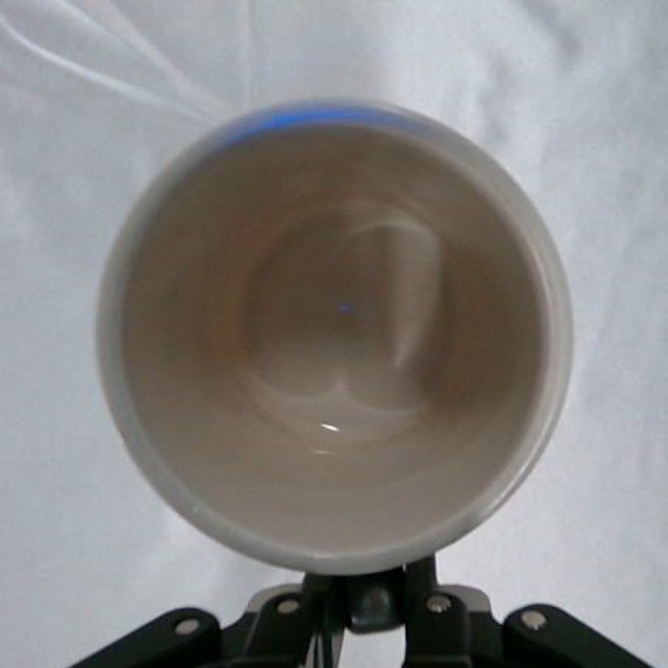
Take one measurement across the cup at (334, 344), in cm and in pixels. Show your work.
Actual size ≈ 10.1 cm
Edges: (334, 104), (334, 573)
Size in pixels = 573 - 104 = 469 px
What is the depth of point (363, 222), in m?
0.184
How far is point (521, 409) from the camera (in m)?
0.142
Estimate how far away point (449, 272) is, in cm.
19.0
